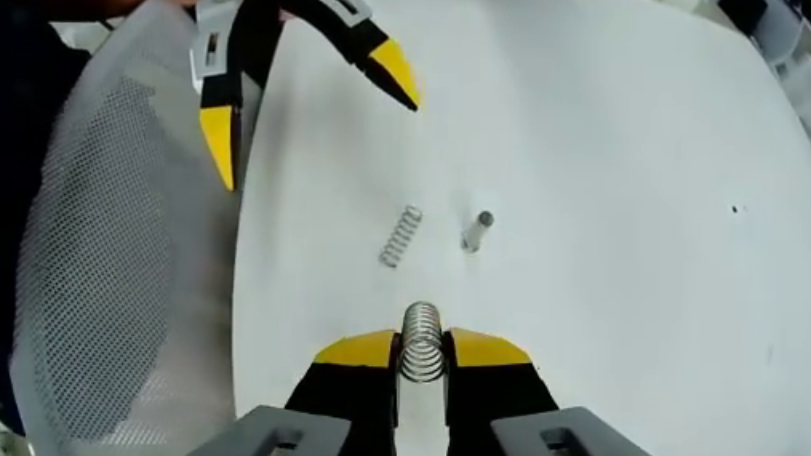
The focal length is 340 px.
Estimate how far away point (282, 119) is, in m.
0.338
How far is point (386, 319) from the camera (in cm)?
24.8
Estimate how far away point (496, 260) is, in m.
0.272
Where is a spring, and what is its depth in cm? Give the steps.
Pixel: (408, 221)
Edges: (387, 264), (415, 208)
Span in the image = √((415 − 387)² + (264 − 208)²) = 63 px
True span ≈ 5.3 cm
Distance from the camera = focal length × true span / span in the image = 340 × 5.3 / 63 = 28.6 cm
